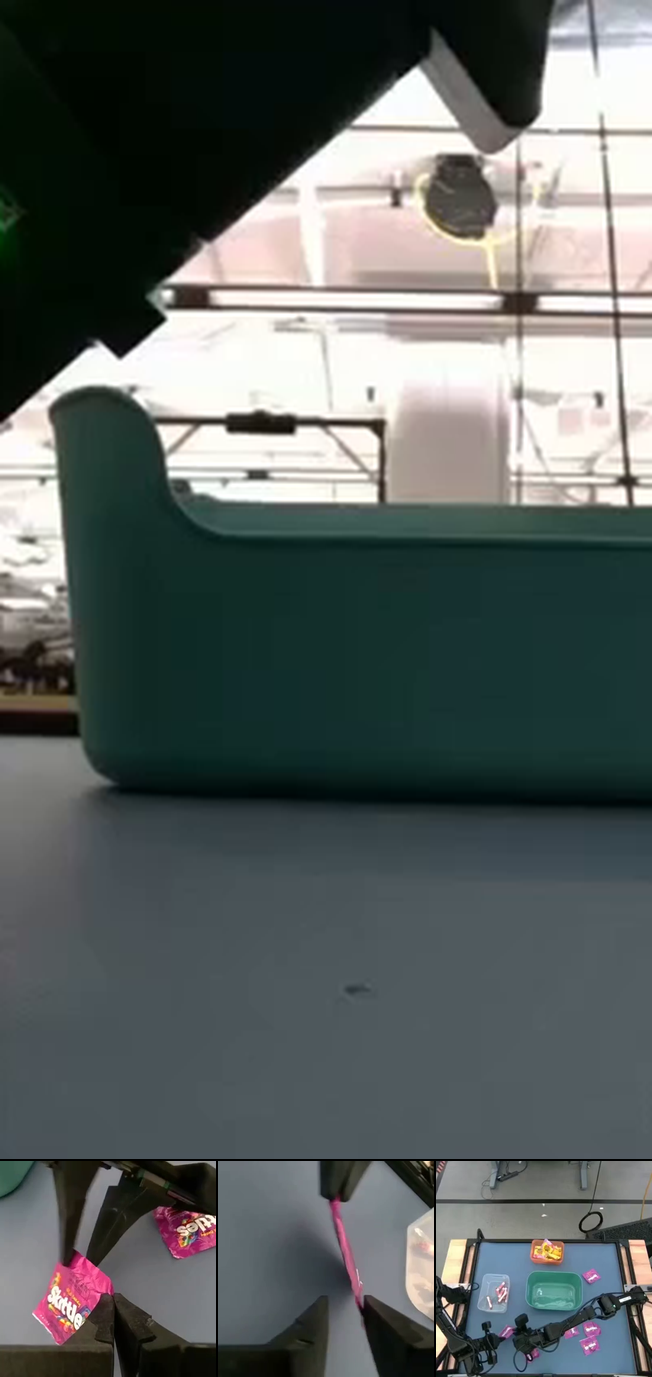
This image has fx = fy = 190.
Less than 7.4 cm between the lens and the magenta packet seen at 75,1298? Write 1 for yes and 0 for no. Answer: 0
How much further away from here is point 124,1253 than point 92,1254? A rough figure will do. Answer: Close to 4 cm.
Camera distance of point 112,1308? A rough figure will do. Answer: I'd estimate 8 cm.
Find the distance between point 182,1336 and the camera. A rough figure will do. Answer: 16 cm.
Distance from point 112,1308 to the magenta packet seen at 75,1298? A rough figure will do. Answer: Estimated: 6 cm.
Estimate depth: point 59,1328. A rough figure will do. Answer: Approximately 15 cm.
